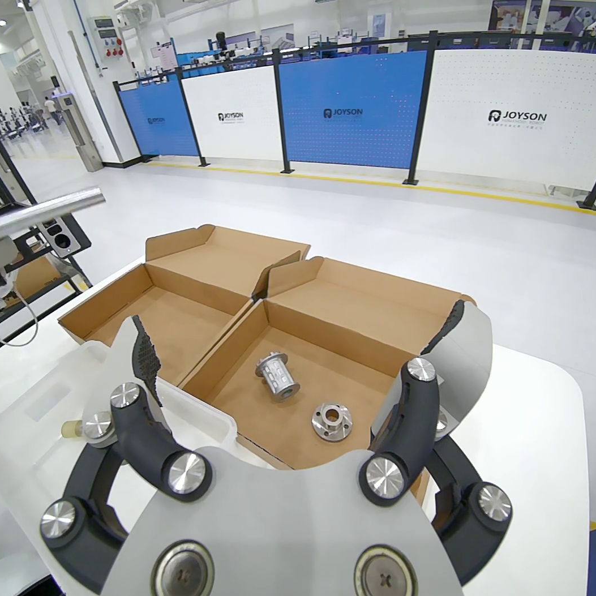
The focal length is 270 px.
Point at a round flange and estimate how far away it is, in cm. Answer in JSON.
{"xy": [332, 417], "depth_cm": 39.6}
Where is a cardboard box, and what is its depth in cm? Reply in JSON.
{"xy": [199, 279], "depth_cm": 56.6}
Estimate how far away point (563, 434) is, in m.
0.364
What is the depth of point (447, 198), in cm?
256.5
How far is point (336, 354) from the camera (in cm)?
48.6
